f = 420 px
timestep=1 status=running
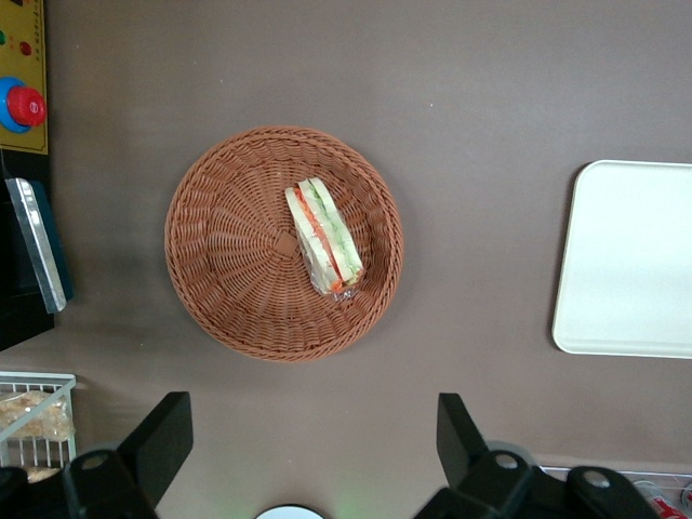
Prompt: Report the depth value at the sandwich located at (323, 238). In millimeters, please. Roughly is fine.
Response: 470 millimetres

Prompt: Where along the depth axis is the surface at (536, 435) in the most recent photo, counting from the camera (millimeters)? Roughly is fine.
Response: 624 millimetres

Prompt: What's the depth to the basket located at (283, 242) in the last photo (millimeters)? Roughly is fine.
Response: 550 millimetres

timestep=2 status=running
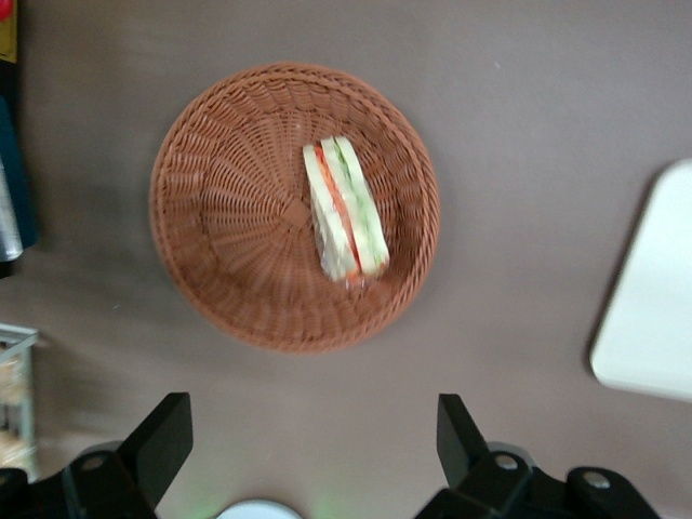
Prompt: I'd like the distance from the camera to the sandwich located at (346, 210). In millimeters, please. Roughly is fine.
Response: 376 millimetres

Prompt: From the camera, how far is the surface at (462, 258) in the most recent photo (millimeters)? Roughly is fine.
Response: 481 millimetres

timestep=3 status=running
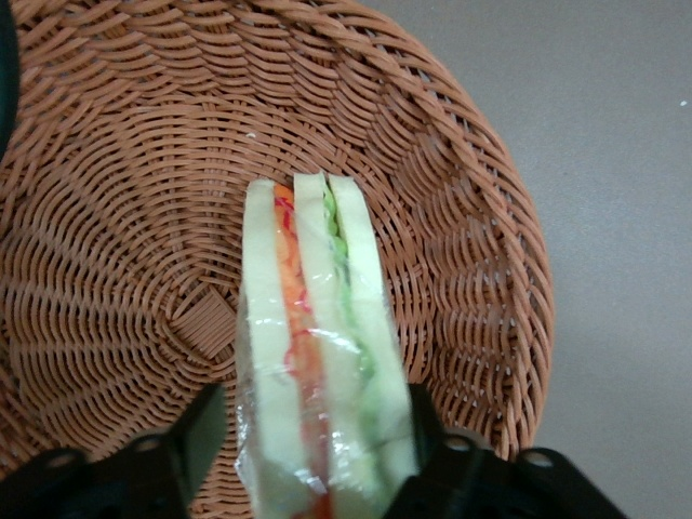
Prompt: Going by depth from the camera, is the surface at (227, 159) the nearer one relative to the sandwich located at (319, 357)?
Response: no

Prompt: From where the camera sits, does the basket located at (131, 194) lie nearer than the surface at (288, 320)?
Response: no

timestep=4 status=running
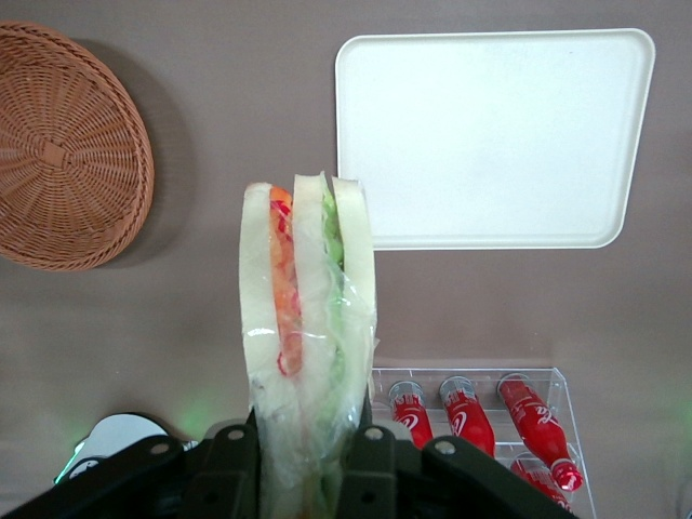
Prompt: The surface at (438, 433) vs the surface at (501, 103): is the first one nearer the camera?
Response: no

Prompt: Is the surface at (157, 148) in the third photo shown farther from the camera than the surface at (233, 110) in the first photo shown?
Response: no

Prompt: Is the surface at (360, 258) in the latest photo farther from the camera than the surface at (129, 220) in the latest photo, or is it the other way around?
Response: the surface at (129, 220) in the latest photo

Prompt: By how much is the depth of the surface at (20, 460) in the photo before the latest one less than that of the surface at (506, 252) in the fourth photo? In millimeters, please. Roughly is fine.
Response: 374 millimetres

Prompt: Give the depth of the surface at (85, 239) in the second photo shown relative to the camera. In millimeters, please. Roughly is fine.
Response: 495 millimetres

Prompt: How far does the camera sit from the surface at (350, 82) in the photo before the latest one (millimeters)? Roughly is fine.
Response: 168 millimetres

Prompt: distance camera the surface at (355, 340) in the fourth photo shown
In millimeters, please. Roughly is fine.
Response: 152 millimetres

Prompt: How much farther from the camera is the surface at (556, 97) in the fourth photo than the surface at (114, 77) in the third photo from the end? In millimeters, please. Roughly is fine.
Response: 72 millimetres

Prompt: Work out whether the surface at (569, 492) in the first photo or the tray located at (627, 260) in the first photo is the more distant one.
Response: the tray located at (627, 260) in the first photo

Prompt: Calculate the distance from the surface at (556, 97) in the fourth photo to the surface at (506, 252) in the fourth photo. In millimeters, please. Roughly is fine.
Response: 204 millimetres

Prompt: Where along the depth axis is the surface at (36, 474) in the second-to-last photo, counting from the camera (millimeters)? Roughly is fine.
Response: 97 millimetres

